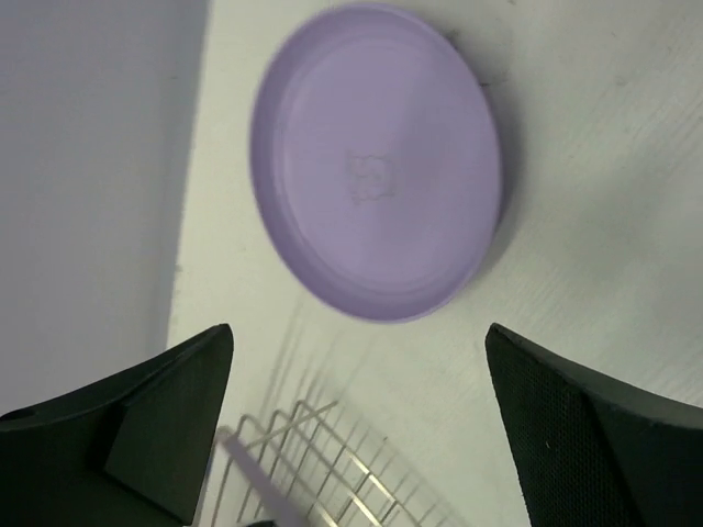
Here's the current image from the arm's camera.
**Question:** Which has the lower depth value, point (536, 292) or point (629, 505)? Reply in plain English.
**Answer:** point (629, 505)

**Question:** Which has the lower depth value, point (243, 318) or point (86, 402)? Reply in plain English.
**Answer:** point (86, 402)

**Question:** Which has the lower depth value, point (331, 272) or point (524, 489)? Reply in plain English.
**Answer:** point (524, 489)

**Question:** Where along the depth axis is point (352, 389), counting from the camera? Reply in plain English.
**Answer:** Its depth is about 0.370 meters.

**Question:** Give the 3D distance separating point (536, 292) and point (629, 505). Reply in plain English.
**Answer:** Around 0.183 meters.

